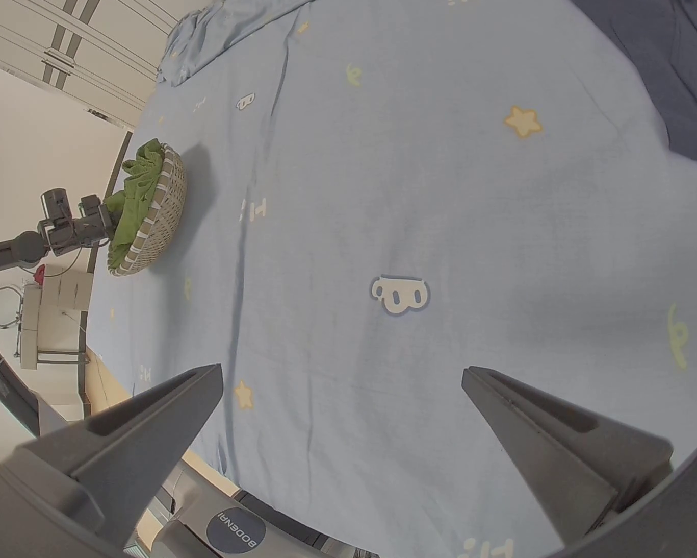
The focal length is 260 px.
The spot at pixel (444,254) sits 8.6 inches from the camera.
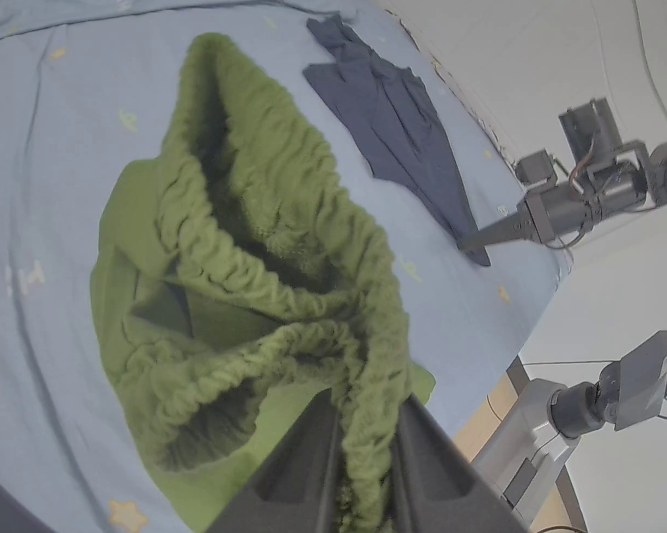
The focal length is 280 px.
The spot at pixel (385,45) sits 26.5 inches from the camera.
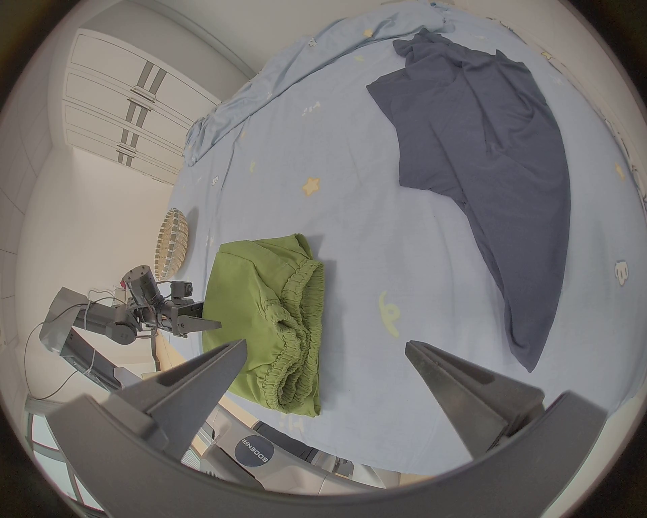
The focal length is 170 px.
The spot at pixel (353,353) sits 7.7 inches from the camera.
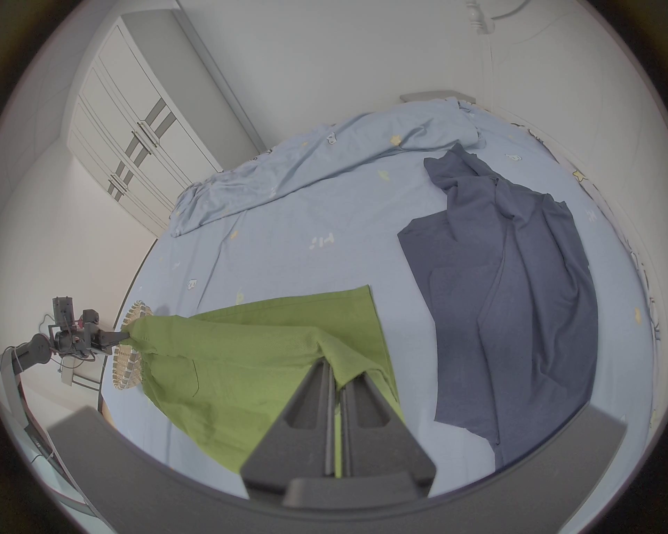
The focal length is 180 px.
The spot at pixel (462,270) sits 8.3 inches from the camera.
